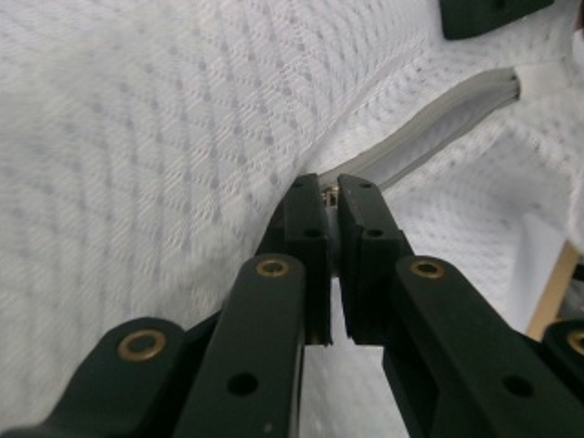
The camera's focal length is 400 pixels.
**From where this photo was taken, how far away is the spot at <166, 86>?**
12.3 centimetres or so.

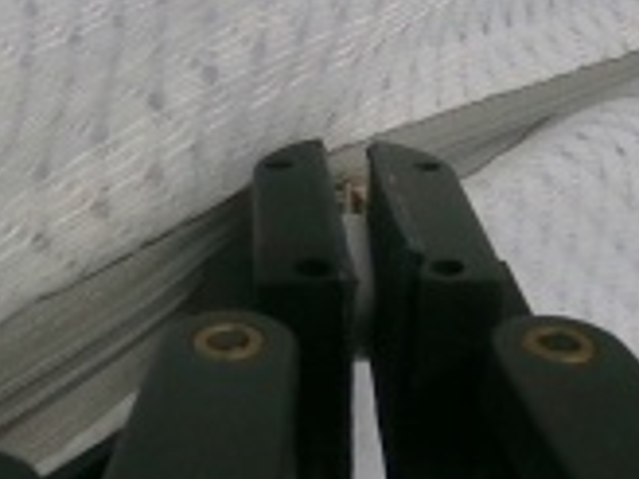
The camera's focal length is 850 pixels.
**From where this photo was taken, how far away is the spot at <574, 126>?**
16.2 centimetres or so.

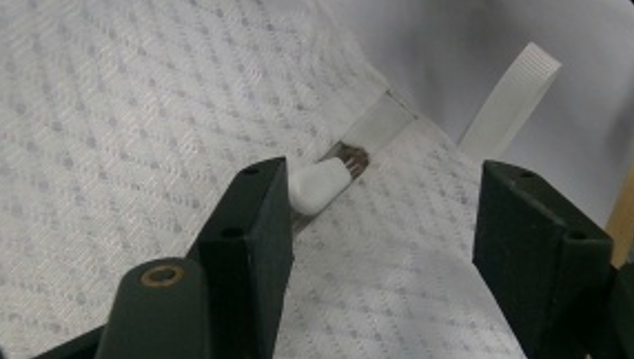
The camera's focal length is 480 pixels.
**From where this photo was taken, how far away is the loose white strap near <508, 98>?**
12.9 centimetres or so.

